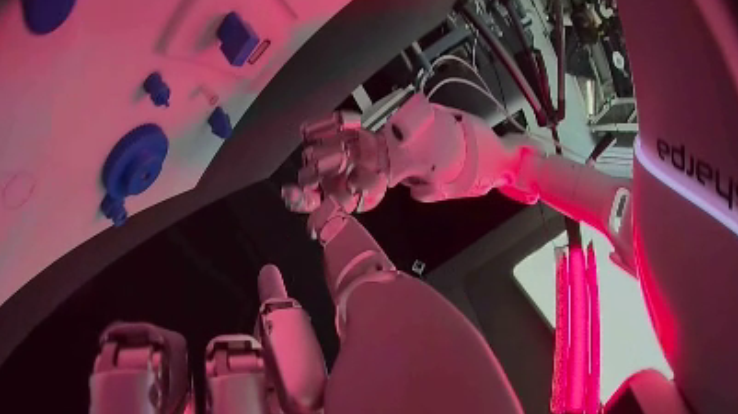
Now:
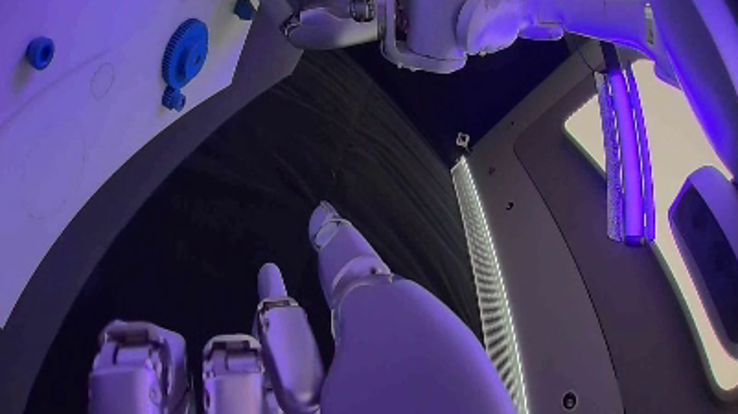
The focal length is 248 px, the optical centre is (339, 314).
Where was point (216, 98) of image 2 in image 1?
[176, 196]
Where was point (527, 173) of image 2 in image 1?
[474, 311]
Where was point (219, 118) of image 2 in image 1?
[178, 214]
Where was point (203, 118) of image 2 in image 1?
[157, 214]
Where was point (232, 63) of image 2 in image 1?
[200, 168]
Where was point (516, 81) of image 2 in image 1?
[476, 222]
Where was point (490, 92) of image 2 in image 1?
[451, 228]
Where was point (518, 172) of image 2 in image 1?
[466, 308]
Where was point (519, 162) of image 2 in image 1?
[469, 299]
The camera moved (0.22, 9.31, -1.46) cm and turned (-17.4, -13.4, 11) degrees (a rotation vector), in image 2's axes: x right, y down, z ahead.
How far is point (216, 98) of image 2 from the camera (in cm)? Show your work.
Match in image 1: (176, 196)
Lens distortion: too large to triangulate
Depth by eye ≈ 31.6 cm
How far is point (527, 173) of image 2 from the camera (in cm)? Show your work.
Match in image 1: (474, 311)
Lens distortion: too large to triangulate
Depth by eye ≈ 175.2 cm
